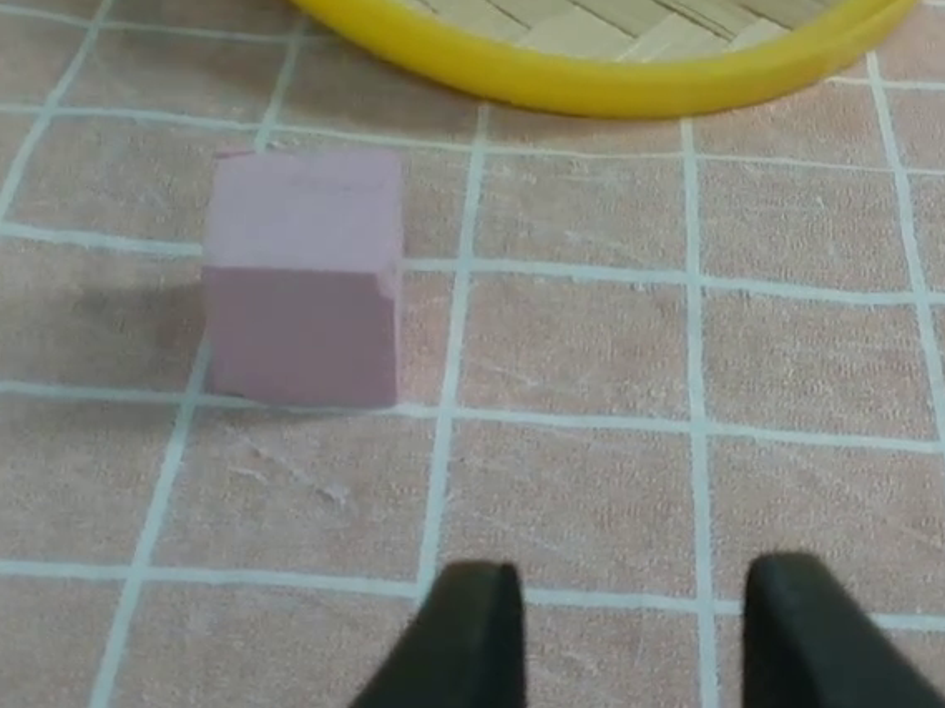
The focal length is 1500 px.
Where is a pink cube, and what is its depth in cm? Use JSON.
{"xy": [306, 216], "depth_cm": 26.9}
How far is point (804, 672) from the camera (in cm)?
9.5
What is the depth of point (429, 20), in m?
0.35
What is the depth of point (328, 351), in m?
0.27
